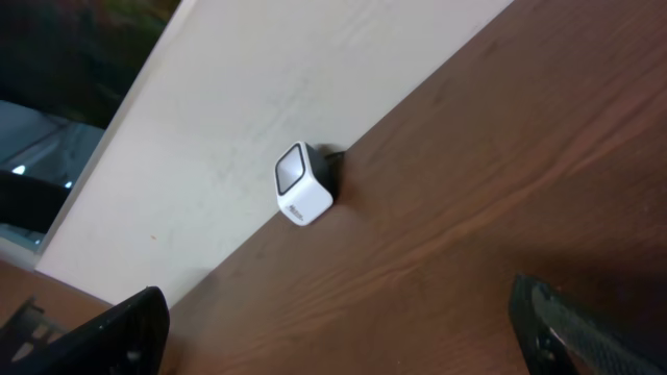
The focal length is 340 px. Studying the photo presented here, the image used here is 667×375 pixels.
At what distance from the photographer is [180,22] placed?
536 millimetres

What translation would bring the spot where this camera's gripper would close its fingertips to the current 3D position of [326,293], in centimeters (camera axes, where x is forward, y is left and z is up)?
(31.3, 0.4, -9.5)

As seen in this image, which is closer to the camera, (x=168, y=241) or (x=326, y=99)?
(x=326, y=99)

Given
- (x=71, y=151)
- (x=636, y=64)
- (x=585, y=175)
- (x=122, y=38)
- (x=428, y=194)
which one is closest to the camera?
(x=585, y=175)

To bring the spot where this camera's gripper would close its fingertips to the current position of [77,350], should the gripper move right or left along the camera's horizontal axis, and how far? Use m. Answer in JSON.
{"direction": "left", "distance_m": 0.048}

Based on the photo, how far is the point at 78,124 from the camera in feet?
2.220

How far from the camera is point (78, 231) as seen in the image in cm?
81.9

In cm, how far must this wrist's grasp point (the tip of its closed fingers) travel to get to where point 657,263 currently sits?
20.1

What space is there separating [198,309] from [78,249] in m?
0.393

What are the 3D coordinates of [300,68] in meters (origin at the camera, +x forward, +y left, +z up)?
(0.568, 0.050, 0.198)

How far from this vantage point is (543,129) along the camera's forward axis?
302 mm

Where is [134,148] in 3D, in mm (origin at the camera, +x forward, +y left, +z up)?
(674, 392, 75)

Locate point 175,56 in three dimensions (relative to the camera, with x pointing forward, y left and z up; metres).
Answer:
(0.567, 0.261, 0.218)

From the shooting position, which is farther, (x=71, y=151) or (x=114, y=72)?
(x=71, y=151)

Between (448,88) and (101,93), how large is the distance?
2.051 ft

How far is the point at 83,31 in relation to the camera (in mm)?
576

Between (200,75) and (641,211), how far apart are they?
599mm

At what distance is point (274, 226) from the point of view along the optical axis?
69.0 centimetres

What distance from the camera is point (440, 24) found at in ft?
1.702

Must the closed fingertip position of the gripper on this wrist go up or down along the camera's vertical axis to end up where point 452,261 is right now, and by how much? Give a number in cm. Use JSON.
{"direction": "down", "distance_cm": 3.1}

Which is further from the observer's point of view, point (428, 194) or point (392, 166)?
point (392, 166)

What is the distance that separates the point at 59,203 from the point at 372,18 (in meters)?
0.822

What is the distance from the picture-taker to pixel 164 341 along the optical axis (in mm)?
93

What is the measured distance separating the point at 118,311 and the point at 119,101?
69.7 centimetres

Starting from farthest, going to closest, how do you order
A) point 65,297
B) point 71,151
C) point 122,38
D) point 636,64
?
point 65,297, point 71,151, point 122,38, point 636,64

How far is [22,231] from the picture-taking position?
0.862m

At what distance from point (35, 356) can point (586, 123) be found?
0.346 meters
